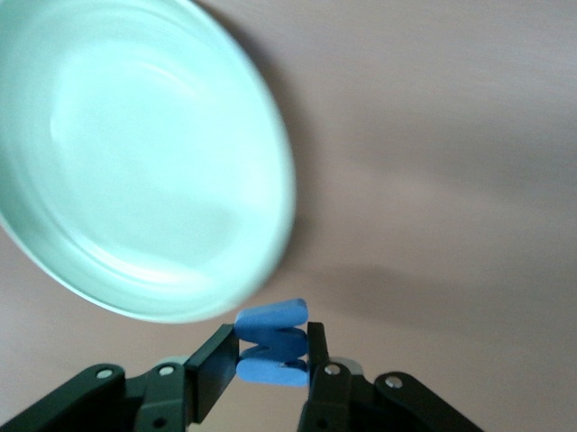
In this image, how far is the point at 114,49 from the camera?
0.611 ft

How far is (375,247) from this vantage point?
20.6 centimetres

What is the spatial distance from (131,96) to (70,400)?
0.157 meters

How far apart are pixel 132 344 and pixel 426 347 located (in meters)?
0.228

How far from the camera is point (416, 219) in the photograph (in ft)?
0.639

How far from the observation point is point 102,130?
20.6 cm

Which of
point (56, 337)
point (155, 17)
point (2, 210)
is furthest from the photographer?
point (56, 337)

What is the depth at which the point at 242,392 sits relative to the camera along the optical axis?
11.17 inches

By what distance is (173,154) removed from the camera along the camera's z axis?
203mm

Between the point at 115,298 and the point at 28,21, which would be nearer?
the point at 28,21

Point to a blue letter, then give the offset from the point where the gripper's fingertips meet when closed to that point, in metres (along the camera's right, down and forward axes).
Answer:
(272,342), offset (0.003, -0.012, -0.021)

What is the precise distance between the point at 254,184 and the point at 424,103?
98mm

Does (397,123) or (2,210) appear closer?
(397,123)

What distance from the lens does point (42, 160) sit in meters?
0.222

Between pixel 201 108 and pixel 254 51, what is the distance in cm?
4.1

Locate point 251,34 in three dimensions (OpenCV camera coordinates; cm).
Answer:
(-2.0, -9.2, 17.3)

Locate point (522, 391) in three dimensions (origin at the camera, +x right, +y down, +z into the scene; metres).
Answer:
(0.152, 0.114, 0.228)

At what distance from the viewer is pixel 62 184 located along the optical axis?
22.8 centimetres
